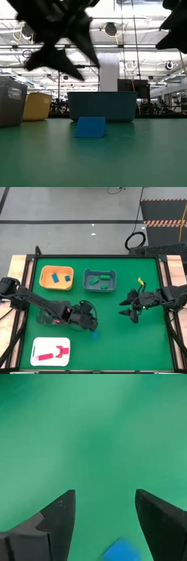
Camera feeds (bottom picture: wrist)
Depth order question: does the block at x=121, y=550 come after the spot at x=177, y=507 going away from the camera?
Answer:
yes
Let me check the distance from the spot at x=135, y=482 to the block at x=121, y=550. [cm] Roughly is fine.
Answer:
9 centimeters
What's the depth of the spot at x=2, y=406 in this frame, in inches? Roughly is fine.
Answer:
8 inches
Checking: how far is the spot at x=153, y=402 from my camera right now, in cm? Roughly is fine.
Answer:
32 centimeters
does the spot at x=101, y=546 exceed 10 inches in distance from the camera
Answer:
no
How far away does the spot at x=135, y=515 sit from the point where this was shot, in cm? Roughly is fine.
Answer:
23 centimeters
